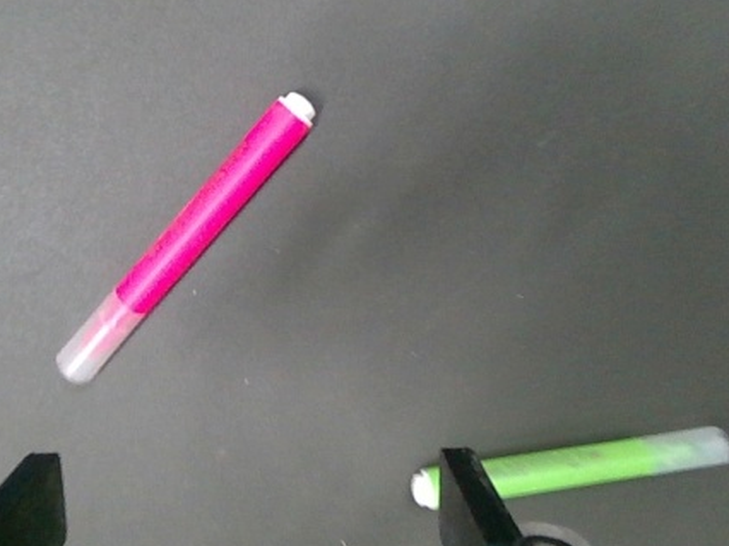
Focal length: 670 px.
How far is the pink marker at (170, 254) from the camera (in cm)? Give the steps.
True size ~ 13.8 cm
Edges: (65, 377), (306, 99)
Size in pixels = sqrt((306 - 65)**2 + (377 - 99)**2) = 368 px
Depth = focal length * true size / size in pixels = 670 * 13.8 / 368 = 25.1 cm
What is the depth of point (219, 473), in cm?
27.2
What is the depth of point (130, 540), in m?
0.276
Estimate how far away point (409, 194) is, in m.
0.255
